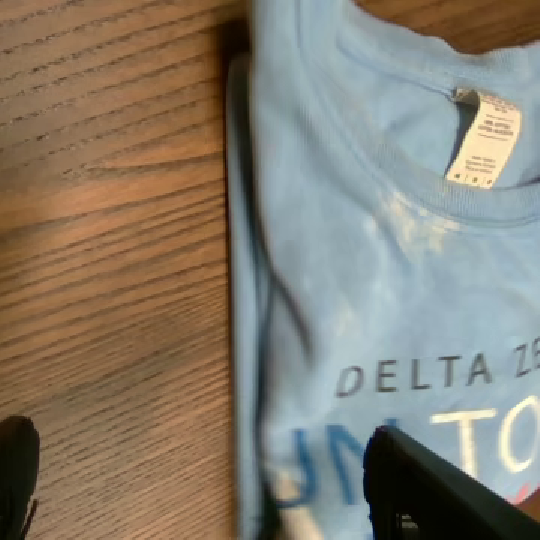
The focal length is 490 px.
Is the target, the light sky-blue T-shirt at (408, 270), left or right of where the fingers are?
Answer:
Right, judging by the image.
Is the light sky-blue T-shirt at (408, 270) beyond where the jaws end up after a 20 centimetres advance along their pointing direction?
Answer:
No
